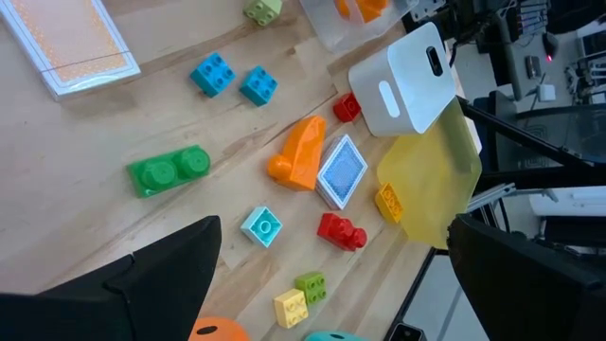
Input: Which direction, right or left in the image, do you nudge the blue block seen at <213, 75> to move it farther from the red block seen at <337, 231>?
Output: left
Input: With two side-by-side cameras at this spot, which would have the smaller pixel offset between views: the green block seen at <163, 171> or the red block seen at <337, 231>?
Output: the red block
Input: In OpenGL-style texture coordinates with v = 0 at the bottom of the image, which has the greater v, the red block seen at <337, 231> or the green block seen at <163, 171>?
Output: the green block
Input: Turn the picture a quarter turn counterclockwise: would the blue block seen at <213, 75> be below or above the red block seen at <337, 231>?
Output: below
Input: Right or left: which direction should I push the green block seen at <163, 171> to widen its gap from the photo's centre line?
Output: left
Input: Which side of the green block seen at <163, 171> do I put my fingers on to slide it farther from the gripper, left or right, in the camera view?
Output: right
